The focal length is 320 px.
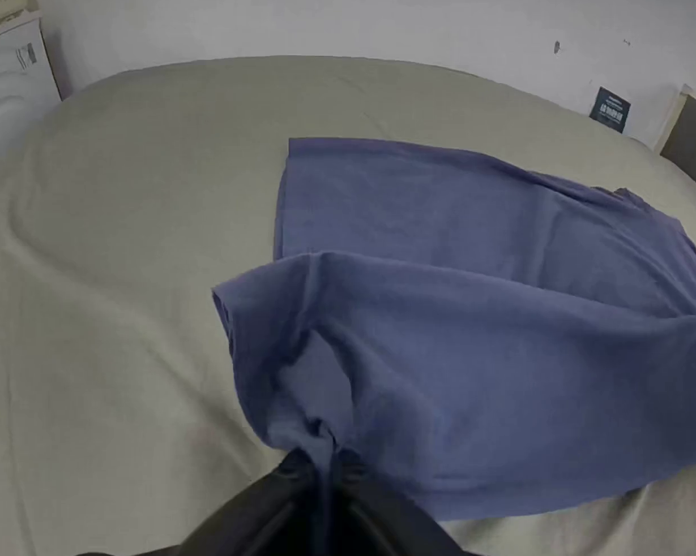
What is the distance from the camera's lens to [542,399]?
0.554 ft

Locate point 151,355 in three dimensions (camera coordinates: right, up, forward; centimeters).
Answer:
(-11.5, -4.3, 16.0)

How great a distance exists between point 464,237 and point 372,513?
215mm

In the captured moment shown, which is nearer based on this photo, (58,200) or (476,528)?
(476,528)

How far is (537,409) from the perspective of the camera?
164 millimetres

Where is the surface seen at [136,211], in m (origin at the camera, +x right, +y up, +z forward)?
(-0.186, 0.066, 0.243)

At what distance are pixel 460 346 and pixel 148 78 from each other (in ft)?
2.976

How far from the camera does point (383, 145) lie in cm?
32.1

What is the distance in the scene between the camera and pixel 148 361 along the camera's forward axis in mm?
158

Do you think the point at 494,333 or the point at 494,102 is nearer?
the point at 494,333

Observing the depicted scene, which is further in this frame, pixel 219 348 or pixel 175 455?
pixel 219 348

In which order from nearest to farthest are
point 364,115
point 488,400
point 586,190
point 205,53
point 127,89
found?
1. point 488,400
2. point 586,190
3. point 364,115
4. point 127,89
5. point 205,53

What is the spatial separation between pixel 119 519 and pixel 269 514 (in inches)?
4.53

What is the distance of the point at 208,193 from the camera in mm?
262

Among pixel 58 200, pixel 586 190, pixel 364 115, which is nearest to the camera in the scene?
pixel 58 200

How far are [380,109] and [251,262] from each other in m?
0.339

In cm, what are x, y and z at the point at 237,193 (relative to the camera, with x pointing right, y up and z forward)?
(-9.4, 7.5, 26.2)

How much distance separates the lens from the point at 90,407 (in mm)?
134

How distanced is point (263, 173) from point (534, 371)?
0.893 feet

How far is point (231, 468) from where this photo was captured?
12.7 cm

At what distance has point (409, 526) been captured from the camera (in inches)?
2.34

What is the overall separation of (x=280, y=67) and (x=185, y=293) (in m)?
0.648

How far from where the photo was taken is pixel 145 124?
0.382 meters
